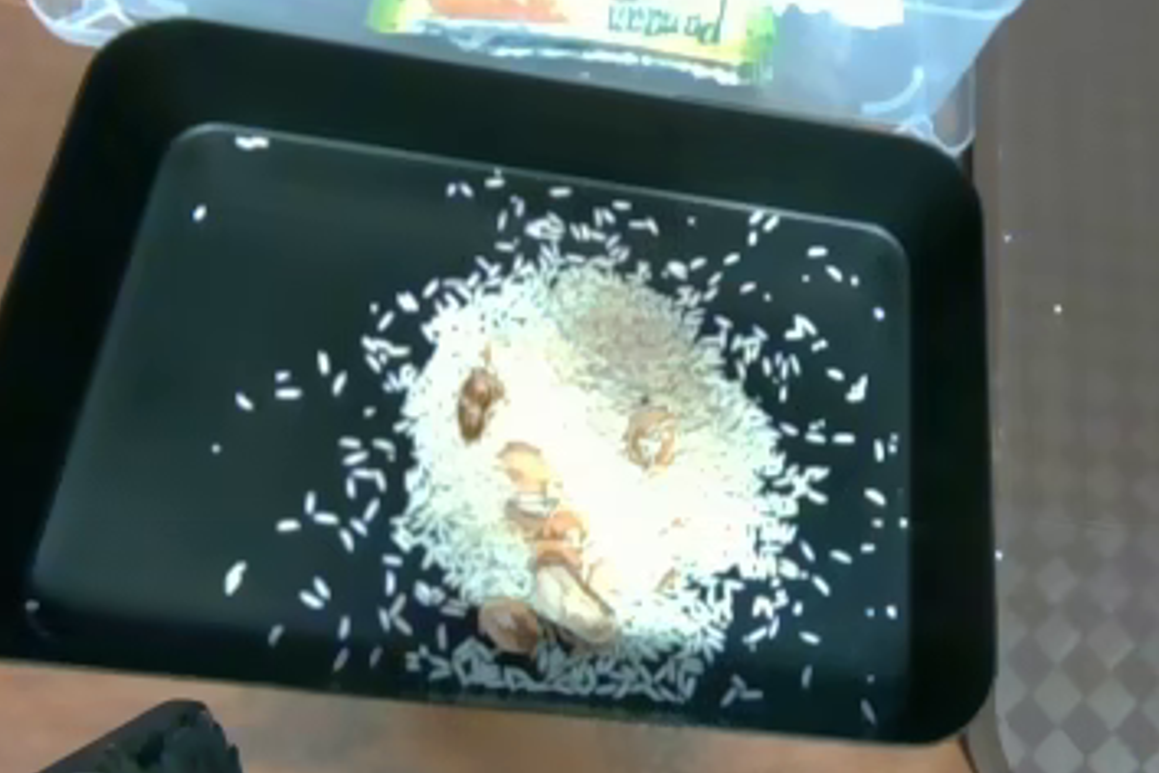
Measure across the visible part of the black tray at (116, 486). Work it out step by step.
Actual size ≈ 18.8 cm
Edges: (442, 700), (508, 78)
Apparent size = √((508 - 442)² + (700 - 78)²) = 625 px
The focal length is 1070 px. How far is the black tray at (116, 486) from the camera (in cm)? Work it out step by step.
Depth = focal length · actual size / apparent size = 1070 · 18.8 / 625 = 32.2 cm
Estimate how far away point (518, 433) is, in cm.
31.8
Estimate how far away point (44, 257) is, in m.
0.287
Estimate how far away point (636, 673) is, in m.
0.302
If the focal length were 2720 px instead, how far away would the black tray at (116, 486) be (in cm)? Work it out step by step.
Depth = focal length · actual size / apparent size = 2720 · 18.8 / 625 = 81.8 cm
